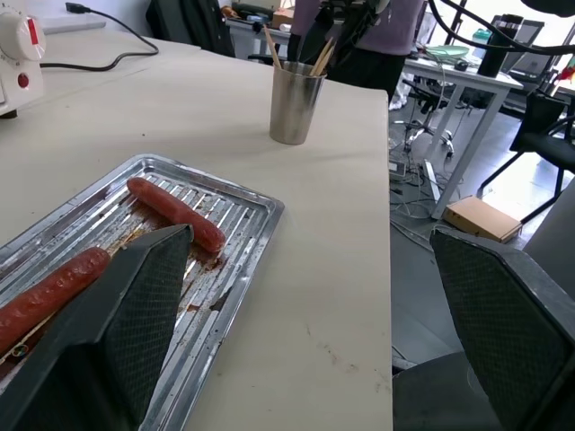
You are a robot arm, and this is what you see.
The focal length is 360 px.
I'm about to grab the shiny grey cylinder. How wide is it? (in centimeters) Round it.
The shiny grey cylinder: about 5 centimetres.
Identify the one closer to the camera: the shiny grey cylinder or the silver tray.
The silver tray.
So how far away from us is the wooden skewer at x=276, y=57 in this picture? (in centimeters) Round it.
41 centimetres, roughly.
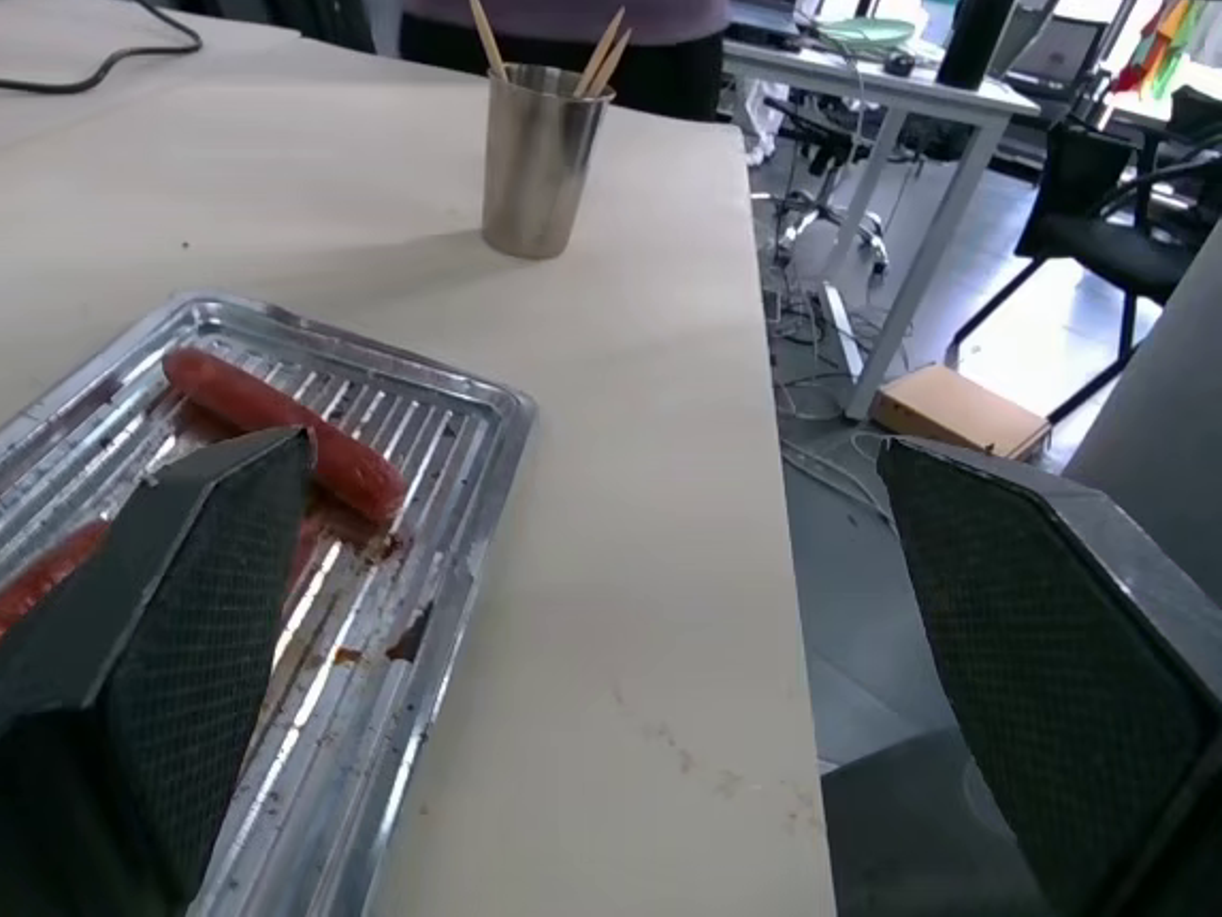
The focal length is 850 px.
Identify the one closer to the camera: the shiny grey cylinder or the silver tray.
The silver tray.
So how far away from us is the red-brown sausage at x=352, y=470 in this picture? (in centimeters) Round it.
25 centimetres, roughly.
